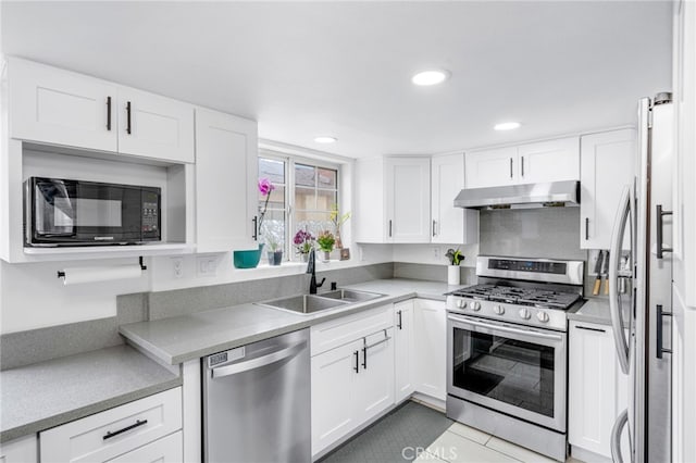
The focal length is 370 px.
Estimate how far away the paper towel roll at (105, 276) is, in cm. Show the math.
Opposite edges: (59, 277), (142, 271)
True size ≈ 39.3 cm
Apparent size = sqrt((142 - 59)^2 + (277 - 271)^2) = 83 px
Distance = focal length * true size / apparent size = 370 * 39.3 / 83 = 175.2 cm
